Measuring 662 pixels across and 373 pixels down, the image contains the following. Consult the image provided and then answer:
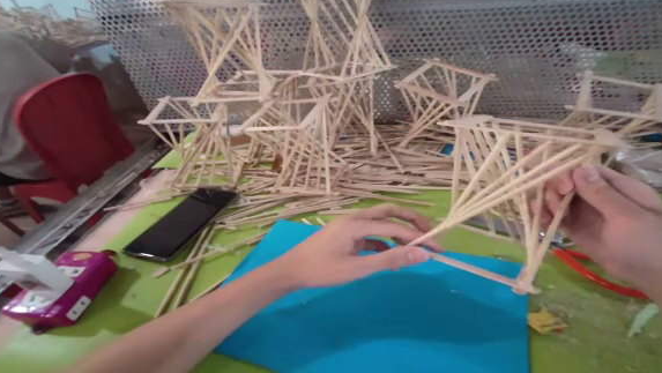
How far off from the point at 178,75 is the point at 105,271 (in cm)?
46.5

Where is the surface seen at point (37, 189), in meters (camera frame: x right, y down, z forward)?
(-1.146, 0.020, 1.409)

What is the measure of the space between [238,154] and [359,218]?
1.252 feet

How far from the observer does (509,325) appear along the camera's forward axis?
324 millimetres

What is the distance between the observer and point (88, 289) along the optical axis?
1.226 ft

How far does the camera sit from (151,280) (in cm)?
39.9

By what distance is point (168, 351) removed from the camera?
0.873 feet

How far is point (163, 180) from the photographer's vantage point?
583 millimetres

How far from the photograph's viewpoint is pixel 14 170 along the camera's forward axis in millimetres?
1241

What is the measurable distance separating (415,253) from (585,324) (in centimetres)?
19.0

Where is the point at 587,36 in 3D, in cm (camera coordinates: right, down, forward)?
(63.9, -49.4, 93.5)

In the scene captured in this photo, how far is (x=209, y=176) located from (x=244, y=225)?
14.8 cm

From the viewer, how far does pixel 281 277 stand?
302mm

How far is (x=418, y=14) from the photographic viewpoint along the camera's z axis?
1.092 meters

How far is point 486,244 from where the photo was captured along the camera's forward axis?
425 millimetres

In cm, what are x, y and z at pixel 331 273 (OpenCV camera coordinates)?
(0.0, 9.8, 30.1)

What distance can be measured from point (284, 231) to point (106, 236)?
0.799 feet

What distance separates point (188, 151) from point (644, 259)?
0.537m
